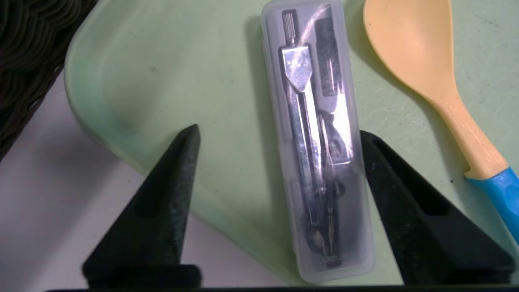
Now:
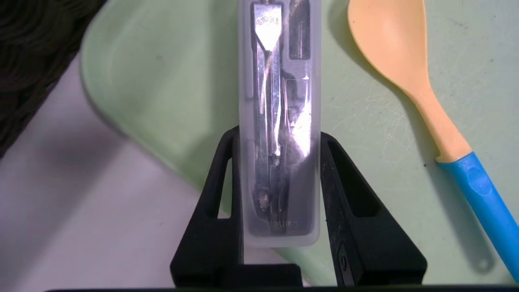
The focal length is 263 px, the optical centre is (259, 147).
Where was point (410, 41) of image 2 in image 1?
[434, 44]
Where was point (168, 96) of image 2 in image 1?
[164, 111]
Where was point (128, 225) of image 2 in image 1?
hidden
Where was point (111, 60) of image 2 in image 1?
[100, 73]
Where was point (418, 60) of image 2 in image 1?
[443, 65]
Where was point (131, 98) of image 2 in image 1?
[124, 115]
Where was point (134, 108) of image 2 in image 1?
[126, 126]
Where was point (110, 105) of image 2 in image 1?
[100, 123]
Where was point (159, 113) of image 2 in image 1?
[154, 131]
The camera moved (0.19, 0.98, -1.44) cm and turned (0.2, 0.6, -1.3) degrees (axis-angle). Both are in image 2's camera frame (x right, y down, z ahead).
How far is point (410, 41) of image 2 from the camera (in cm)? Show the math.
Match in image 1: (434, 44)
Lens distortion: small
With the camera's turn undone = (434, 44) rotated by (-0.2, -0.6, 1.3) degrees = (432, 50)
Disparity in x = 432 - 410 = 22 px
Pixels from centre = 432 - 259 = 173 px
Depth = (focal length * move right - pixels from centre * move ahead) / disparity = (263 * 0.19 - 173 * (-1.44)) / 22 = (49.97 - (-249.12)) / 22 = 299.09 / 22 = 13.6 cm
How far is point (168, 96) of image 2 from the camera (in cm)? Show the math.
Match in image 1: (164, 111)
Lens distortion: small
With the camera's turn undone = (164, 111) rotated by (-0.2, -0.6, 1.3) degrees = (162, 110)
Disparity in y = 110 - 96 = 14 px
Pixels from centre = 110 - 147 = -37 px
Depth = (focal length * move down - pixels from centre * move ahead) / disparity = (263 * 0.98 - (-37) * (-1.44)) / 14 = (257.74 - 53.28) / 14 = 204.46 / 14 = 14.6 cm
